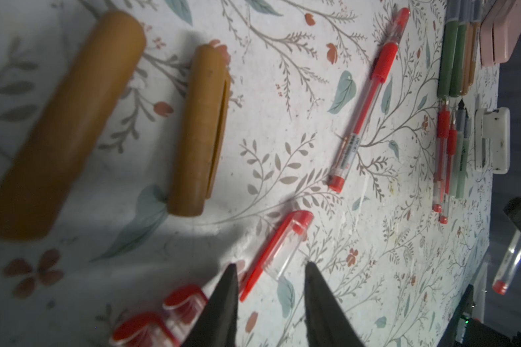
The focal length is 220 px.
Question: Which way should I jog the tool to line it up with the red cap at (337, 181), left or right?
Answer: right

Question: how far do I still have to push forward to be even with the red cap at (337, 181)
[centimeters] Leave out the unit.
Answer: 5.3

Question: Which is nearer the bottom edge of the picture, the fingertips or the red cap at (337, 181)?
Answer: the fingertips

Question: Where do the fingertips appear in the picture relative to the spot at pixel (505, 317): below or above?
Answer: above

